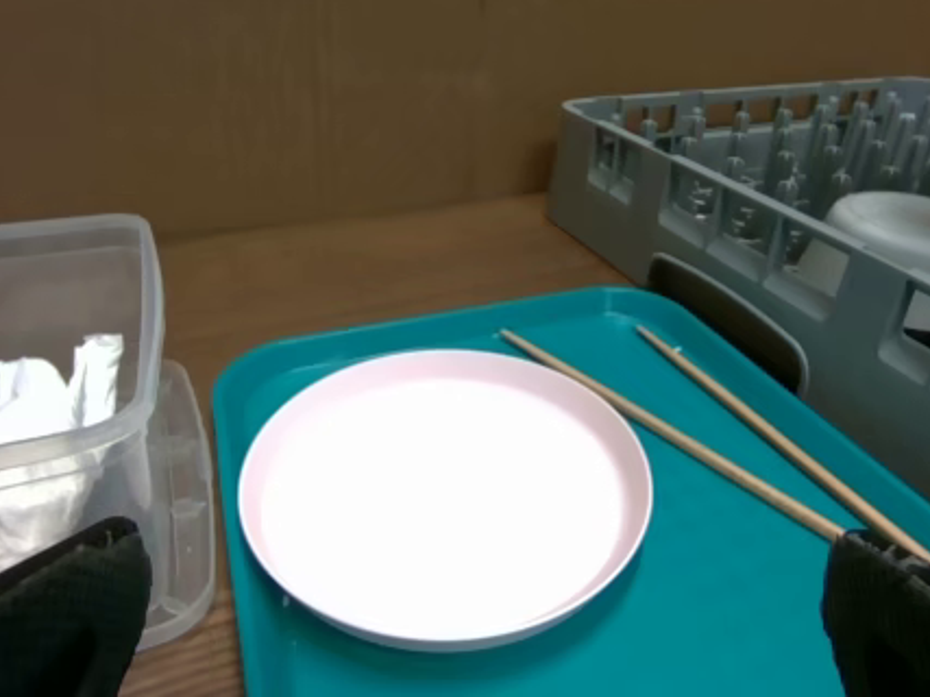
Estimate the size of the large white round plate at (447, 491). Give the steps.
True size ≈ 18.1 cm
Edges: (238, 500), (650, 500)
Size in pixels = 650 − 238 = 412 px
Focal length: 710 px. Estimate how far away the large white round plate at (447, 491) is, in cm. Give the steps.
Depth = focal length × true size / size in pixels = 710 × 18.1 / 412 = 31.2 cm
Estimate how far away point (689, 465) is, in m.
0.363
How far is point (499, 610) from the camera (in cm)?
27.9
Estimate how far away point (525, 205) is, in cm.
67.8
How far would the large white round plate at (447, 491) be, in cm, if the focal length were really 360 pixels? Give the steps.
Depth = focal length × true size / size in pixels = 360 × 18.1 / 412 = 15.8 cm
